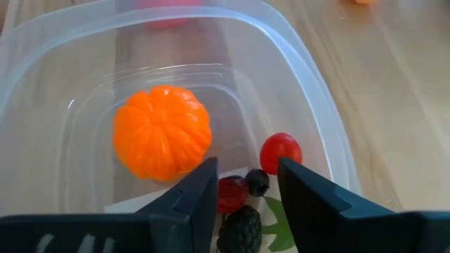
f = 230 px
Q1. On screen, relative to the orange fruit at 162,131, is the red berry at 228,193 up or down?
A1. down

Q2. width of the orange fruit at 162,131 more than 1.4 in? (Y/N)
A2. Y

